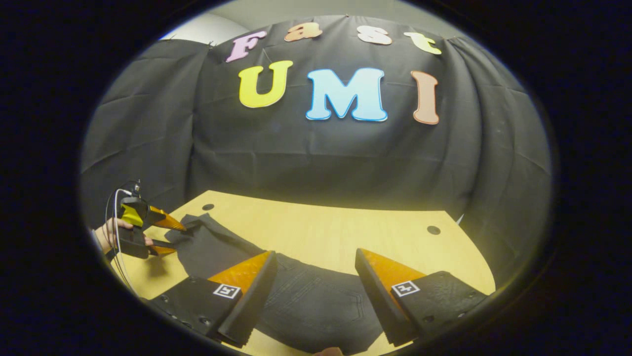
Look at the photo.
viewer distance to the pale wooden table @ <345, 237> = 42.5 cm
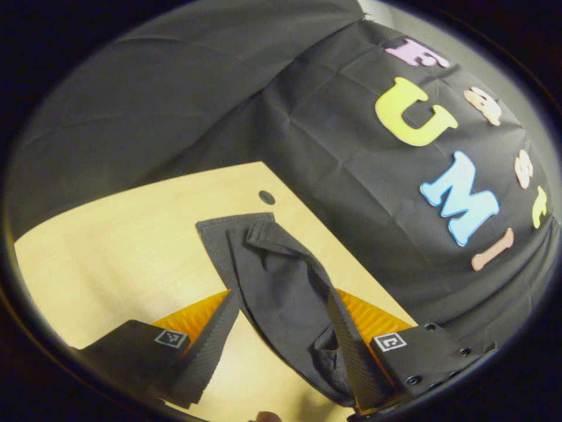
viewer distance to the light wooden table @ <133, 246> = 24.0 cm
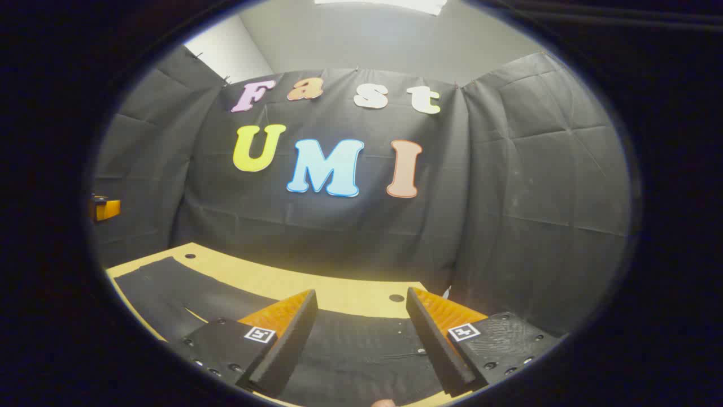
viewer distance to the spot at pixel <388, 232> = 85.0 cm
